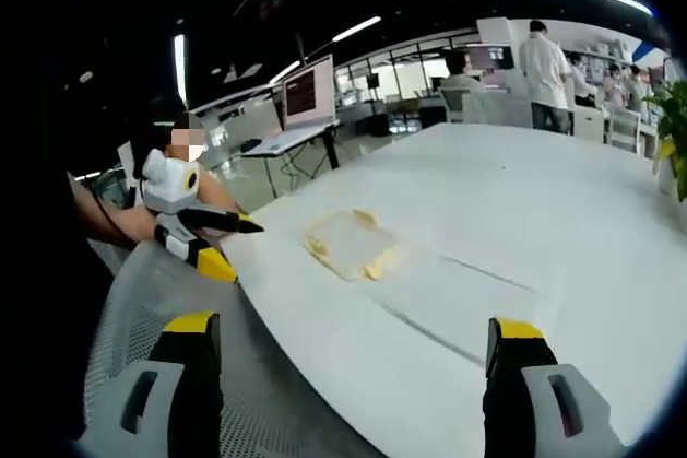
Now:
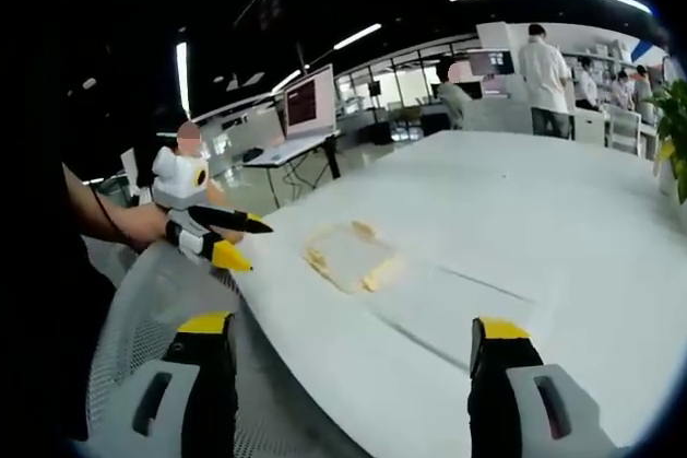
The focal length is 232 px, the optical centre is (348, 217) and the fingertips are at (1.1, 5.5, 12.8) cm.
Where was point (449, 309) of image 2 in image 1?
[454, 299]
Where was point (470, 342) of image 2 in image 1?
[483, 339]
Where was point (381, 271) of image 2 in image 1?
[383, 259]
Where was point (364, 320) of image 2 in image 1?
[366, 309]
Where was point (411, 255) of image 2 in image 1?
[412, 243]
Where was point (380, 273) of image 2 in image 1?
[383, 262]
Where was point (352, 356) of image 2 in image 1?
[354, 346]
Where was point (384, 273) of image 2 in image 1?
[386, 262]
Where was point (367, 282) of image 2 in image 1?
[369, 270]
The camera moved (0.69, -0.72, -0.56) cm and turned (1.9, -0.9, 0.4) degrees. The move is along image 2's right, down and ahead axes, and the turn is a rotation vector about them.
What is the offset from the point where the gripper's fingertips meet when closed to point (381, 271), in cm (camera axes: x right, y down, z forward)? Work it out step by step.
Same point in image 1: (383, 259)
Lens distortion: small
With the camera's turn undone = (383, 259) rotated by (-1.9, 0.9, -0.4) degrees = (387, 267)
Shift in x = 387 - 381 = 6 px, too small to triangulate
Estimated depth ≈ 31.1 cm
Right of the camera ≈ 4.6 cm
Down from the camera ≈ 7.4 cm
From the fingertips = (right, down, depth) - fingertips = (4.6, 7.4, 31.1) - (1.1, 5.5, 12.8) = (3.5, 1.9, 18.3) cm
Is that point where the fingertips would close? no
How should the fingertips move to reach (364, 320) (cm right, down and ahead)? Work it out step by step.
Same point in image 1: (366, 309)
Lens distortion: small
With the camera's turn undone = (366, 309) rotated by (-1.9, 0.9, -0.4) degrees = (371, 318)
Shift in x = 371 - 364 = 7 px, too small to triangulate
Estimated depth ≈ 25.4 cm
Right of the camera ≈ 1.9 cm
Down from the camera ≈ 12.2 cm
From the fingertips = (right, down, depth) - fingertips = (1.9, 12.2, 25.4) - (1.1, 5.5, 12.8) = (0.8, 6.7, 12.6) cm
Is that point where the fingertips would close? no
